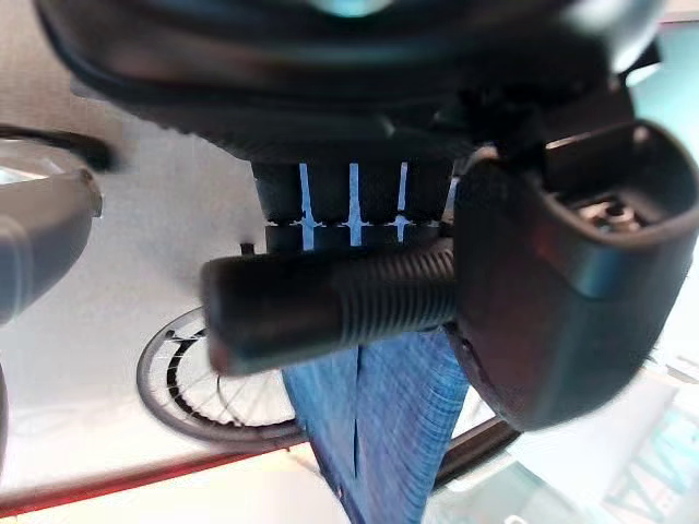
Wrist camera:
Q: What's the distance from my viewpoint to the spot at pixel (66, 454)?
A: 78.7 cm
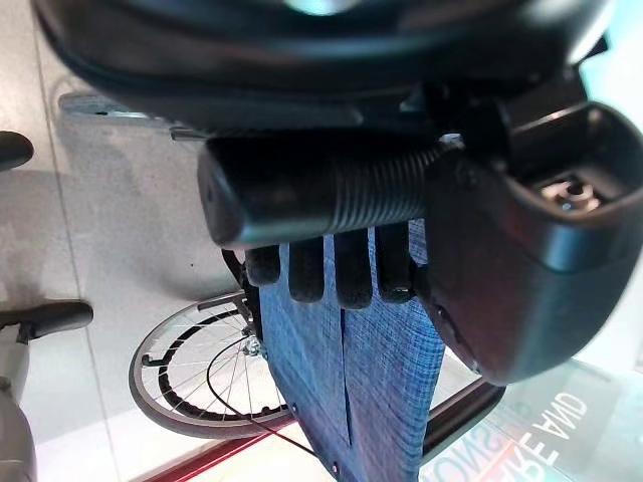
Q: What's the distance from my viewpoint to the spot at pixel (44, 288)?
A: 60.8 cm
